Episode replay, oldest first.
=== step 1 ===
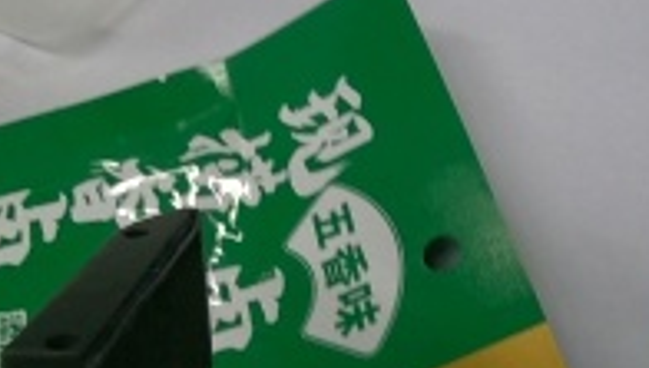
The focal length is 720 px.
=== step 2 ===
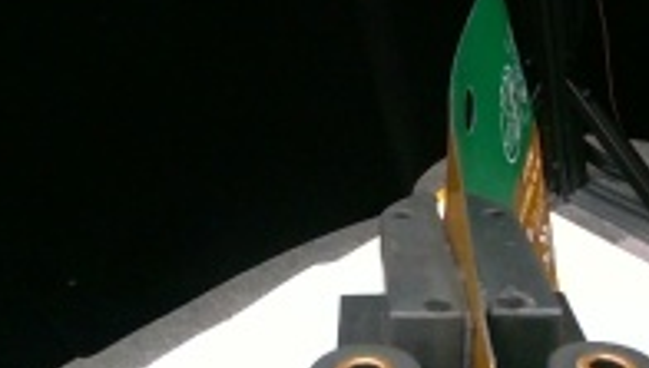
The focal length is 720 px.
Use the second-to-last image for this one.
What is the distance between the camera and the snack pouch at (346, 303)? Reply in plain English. It's 143mm away.
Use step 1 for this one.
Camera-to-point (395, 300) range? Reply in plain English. Close to 138mm.
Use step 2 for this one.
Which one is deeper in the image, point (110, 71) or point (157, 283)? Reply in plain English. I'd go with point (157, 283).
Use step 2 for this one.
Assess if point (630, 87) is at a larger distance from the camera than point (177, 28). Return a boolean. True
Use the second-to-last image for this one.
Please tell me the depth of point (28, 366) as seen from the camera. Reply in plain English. 67mm or so.
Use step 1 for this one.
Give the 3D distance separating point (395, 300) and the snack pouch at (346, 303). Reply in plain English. Best guess: 11mm.
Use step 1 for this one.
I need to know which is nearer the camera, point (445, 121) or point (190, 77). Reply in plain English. Point (445, 121), it seems.
